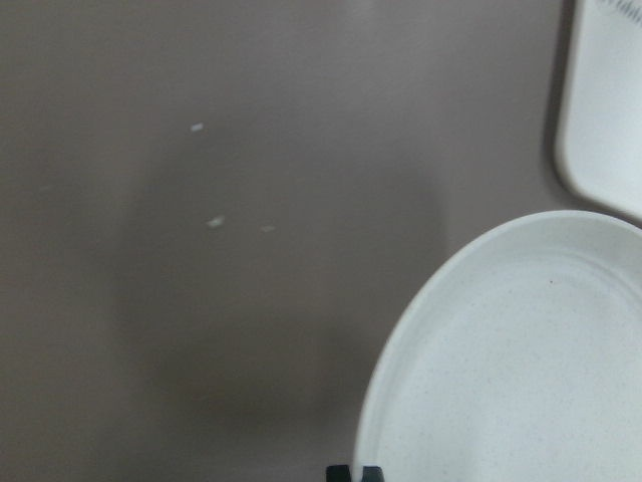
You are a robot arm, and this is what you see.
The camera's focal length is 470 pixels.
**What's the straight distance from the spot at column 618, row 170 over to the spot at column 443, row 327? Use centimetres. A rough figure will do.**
~30 cm

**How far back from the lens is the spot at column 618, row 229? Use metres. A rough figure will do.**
It's roughly 0.19 m from the lens.

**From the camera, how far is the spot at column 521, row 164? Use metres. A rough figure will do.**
About 0.33 m from the camera.

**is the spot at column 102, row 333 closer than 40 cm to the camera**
yep

